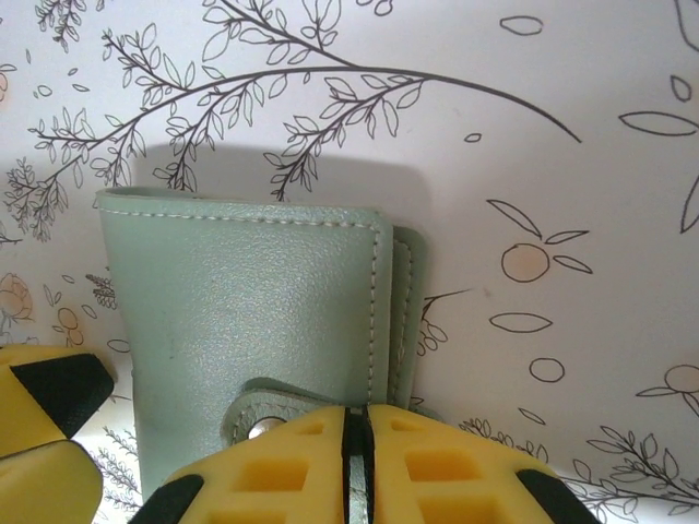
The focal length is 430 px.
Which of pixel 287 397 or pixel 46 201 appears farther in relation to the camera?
pixel 46 201

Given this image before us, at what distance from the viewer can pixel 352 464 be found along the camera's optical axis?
93 mm

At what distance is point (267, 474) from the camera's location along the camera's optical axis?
7.1 cm

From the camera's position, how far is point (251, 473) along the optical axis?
0.069 metres

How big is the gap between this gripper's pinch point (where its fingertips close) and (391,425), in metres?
0.015

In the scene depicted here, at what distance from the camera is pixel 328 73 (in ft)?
0.283

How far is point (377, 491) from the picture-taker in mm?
60

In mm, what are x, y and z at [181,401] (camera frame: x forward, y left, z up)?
(104, 42, -34)

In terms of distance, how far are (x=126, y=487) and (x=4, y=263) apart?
0.293 feet

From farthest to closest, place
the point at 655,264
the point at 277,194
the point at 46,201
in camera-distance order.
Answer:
the point at 46,201, the point at 277,194, the point at 655,264

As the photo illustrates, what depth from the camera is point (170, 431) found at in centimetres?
10.8

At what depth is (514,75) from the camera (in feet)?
0.243

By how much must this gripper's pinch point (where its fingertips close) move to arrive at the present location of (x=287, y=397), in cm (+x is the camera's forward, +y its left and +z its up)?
(-0.1, 1.5, 0.6)

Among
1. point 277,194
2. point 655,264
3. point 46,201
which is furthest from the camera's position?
point 46,201

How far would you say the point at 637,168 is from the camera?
7.1cm

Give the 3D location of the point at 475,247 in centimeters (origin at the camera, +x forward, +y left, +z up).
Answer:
(8.4, -2.4, 0.3)

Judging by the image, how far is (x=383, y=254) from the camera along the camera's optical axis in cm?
8.1

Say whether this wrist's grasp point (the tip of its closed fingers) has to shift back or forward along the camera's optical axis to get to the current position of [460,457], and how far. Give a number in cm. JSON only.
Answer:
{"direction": "back", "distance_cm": 2.3}

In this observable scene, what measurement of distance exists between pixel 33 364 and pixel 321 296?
0.324 feet

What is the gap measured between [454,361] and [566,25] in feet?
0.217

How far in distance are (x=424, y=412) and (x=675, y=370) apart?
50 mm

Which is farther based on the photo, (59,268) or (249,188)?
(59,268)

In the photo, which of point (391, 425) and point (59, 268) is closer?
point (391, 425)

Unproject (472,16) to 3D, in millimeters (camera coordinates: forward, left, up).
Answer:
(74, -21, 43)

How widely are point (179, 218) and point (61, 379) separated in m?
0.080

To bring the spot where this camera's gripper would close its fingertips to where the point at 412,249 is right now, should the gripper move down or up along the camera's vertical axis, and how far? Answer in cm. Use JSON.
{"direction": "up", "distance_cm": 3.8}

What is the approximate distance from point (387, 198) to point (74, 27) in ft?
0.303
